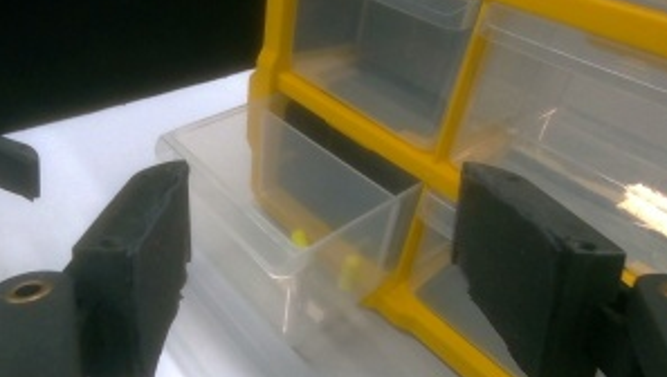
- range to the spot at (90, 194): 37 cm.
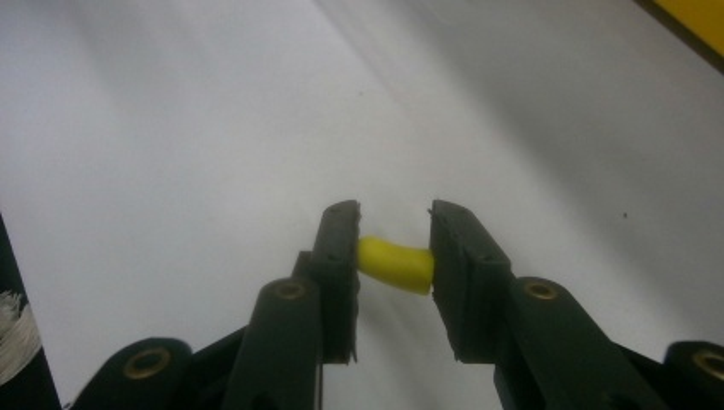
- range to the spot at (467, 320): 7 cm.
